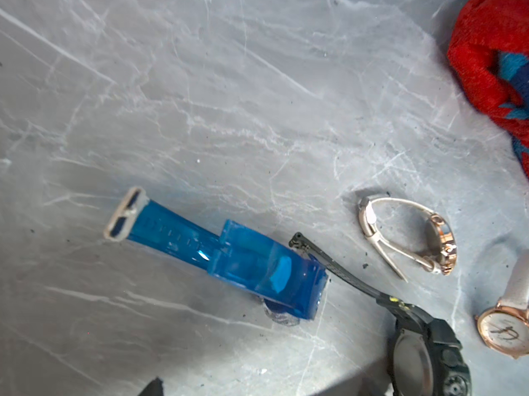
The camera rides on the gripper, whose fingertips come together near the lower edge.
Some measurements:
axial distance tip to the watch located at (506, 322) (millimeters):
73
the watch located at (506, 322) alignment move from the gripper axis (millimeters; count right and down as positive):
[153, 39]
